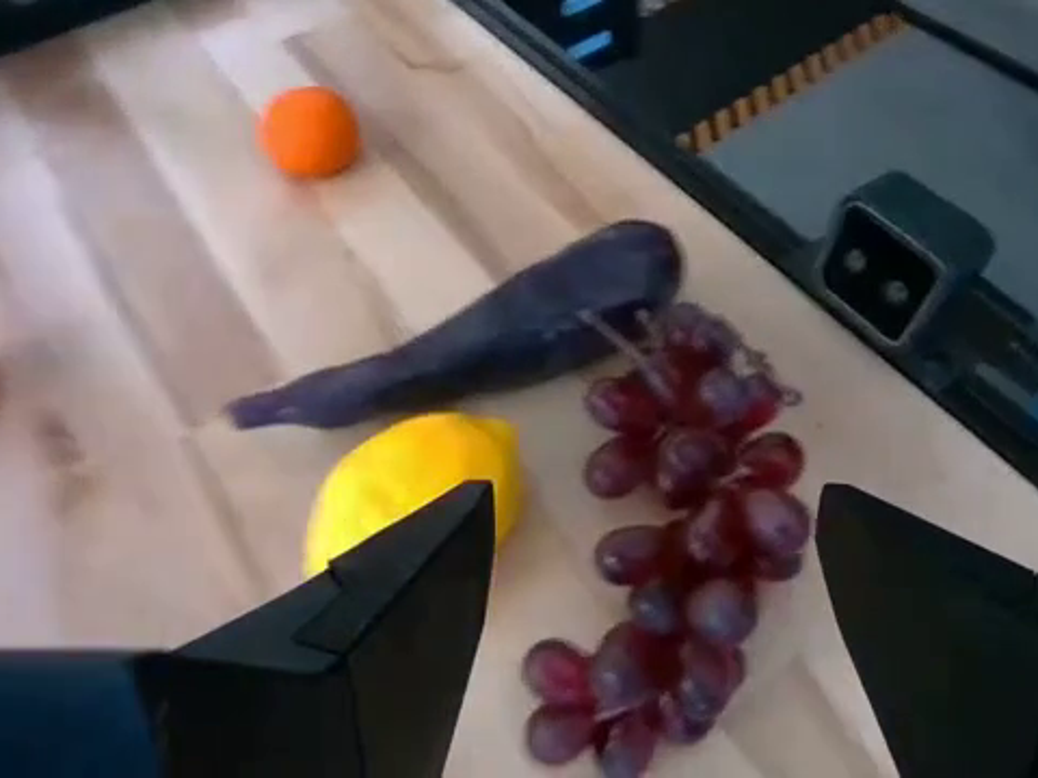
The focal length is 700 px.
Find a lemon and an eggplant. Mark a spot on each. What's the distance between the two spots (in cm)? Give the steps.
Lemon: at (440, 450), depth: about 20.3 cm
Eggplant: at (526, 333), depth: about 24.1 cm
Gap across the image: about 4.2 cm
Depth gap = 24.1 - 20.3 = 3.8 cm
Distance = sqrt(gap across the image^2 + depth gap^2) = sqrt(4.2^2 + 3.8^2) = 5.7 cm
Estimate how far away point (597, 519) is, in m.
0.232
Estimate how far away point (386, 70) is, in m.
0.367
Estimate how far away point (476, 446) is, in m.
0.206
